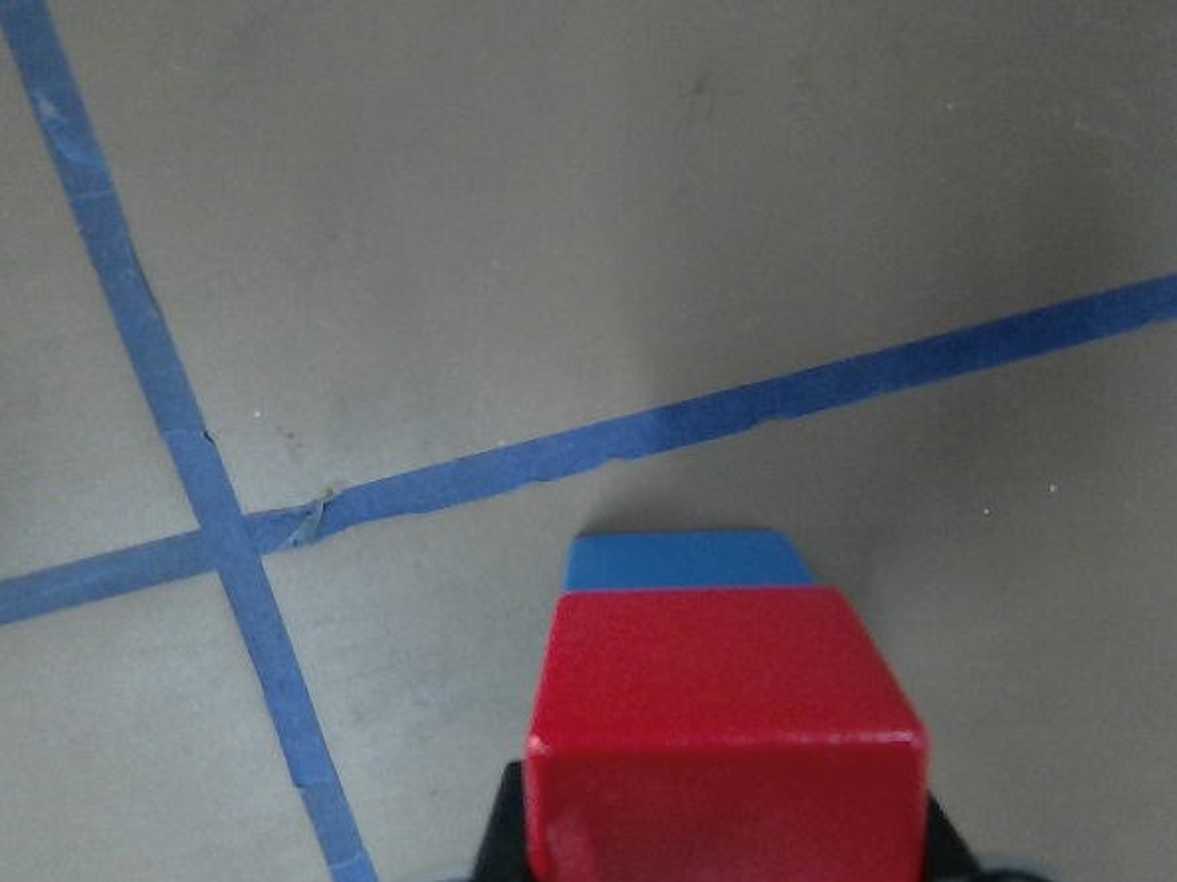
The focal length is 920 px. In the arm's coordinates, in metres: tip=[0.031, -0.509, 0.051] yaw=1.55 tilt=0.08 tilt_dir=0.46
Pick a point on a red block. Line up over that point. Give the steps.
Red block: pixel (724, 771)
Where the gripper would land: (679, 674)
Offset right in the image ≈ -0.002 m
Offset up in the image ≈ 0.028 m (measured in the arm's xy plane; from this camera angle, the point appears below the landing spot)
Image right, in the arm's axes = (cos(yaw), sin(yaw)) = (cos(1.55), sin(1.55)) = (0.021, 1.000)
Image up, in the arm's axes = (-sin(yaw), cos(yaw)) = (-1.000, 0.021)
Move = offset right × image right + offset up × image up = -0.002 × (0.021, 1.000) + 0.028 × (-1.000, 0.021) = (-0.028, -0.001) m
Goal = tip + move = (0.031, -0.509) + (-0.028, -0.001) = (0.003, -0.510) m
Distance to move = √((-0.028)² + (-0.001)²) = 0.028 m
Already lined up (within 0.02 m)? 0.028 ≥ 0.02, so no
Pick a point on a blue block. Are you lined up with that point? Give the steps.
Blue block: pixel (684, 559)
Where the gripper would land: (679, 674)
Offset right in the image ≈ 0.000 m
Offset up in the image ≈ 0.034 m
Image right, in the arm's axes = (cos(yaw), sin(yaw)) = (cos(1.55), sin(1.55)) = (0.021, 1.000)
Image up, in the arm's axes = (-sin(yaw), cos(yaw)) = (-1.000, 0.021)
Move = offset right × image right + offset up × image up = 0.000 × (0.021, 1.000) + 0.034 × (-1.000, 0.021) = (-0.034, 0.001) m
Goal = tip + move = (0.031, -0.509) + (-0.034, 0.001) = (-0.003, -0.508) m
Distance to move = √((-0.034)² + 0.001²) = 0.034 m
Lined up (within 0.02 m)? 0.034 ≥ 0.02, so no
